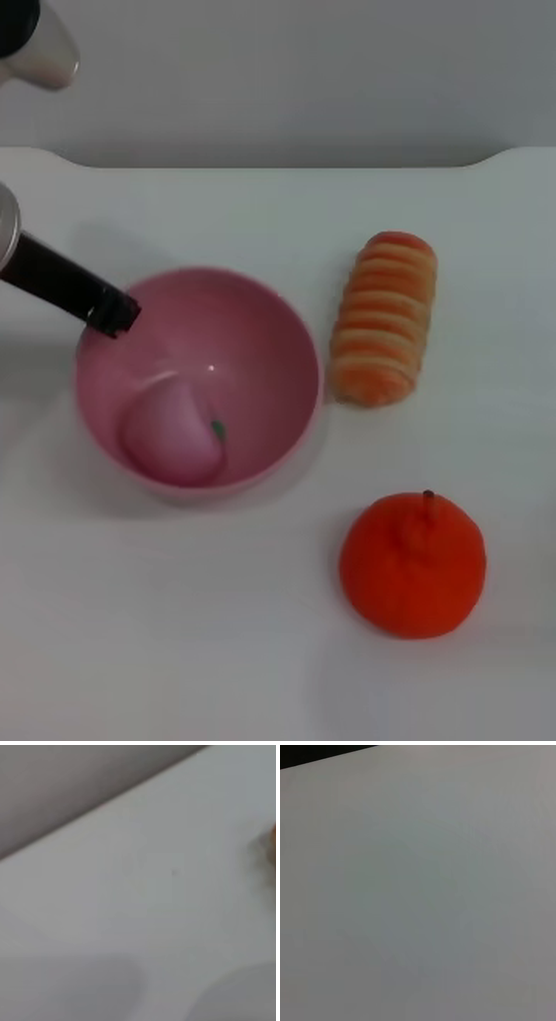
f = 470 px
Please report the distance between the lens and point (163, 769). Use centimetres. 42.1 centimetres
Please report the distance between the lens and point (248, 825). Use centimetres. 34.8 centimetres
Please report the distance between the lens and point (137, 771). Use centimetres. 39.8 centimetres
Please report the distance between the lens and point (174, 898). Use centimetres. 31.1 centimetres
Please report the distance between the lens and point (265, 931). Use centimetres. 30.0 centimetres
